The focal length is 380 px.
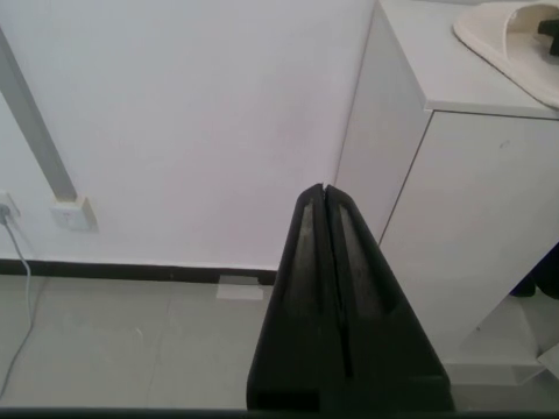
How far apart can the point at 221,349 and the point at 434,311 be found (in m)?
0.597

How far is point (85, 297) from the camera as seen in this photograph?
3.632ft

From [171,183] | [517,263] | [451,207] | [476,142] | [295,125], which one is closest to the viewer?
[476,142]

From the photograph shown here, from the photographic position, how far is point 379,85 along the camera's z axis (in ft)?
1.771

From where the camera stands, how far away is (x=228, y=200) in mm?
915

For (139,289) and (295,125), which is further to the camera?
(139,289)

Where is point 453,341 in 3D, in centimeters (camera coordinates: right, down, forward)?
(37.5, 28.5, 79.6)

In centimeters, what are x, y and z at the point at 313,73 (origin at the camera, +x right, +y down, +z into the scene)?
(6.2, -24.3, 67.9)

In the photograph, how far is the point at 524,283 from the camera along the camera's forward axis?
2.515ft

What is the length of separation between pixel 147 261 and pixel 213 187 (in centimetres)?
36.8

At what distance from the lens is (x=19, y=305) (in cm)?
108.0

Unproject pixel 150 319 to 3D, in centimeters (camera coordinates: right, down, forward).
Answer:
(-36.2, 31.0, 107.6)

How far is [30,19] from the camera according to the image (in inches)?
24.57

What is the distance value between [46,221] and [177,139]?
0.460m

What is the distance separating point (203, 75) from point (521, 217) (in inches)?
22.01

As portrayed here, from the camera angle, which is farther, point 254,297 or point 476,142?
point 254,297

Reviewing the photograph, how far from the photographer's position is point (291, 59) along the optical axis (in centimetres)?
66.3

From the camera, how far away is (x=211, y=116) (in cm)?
74.8

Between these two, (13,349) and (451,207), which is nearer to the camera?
(451,207)

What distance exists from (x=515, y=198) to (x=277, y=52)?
1.440ft

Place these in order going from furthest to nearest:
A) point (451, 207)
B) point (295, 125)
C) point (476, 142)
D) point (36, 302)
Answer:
point (36, 302) → point (295, 125) → point (451, 207) → point (476, 142)

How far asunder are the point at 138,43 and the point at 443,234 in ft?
1.893

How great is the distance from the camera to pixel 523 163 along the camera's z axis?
42.0 cm
